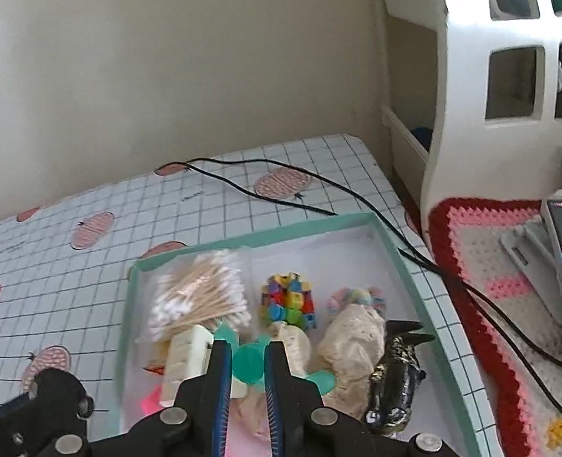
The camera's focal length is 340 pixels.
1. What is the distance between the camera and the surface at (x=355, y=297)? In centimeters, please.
22.2 cm
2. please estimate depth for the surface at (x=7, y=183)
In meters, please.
0.467 m
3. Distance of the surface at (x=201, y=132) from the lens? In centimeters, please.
48.4 cm
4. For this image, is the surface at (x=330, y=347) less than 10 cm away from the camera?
no
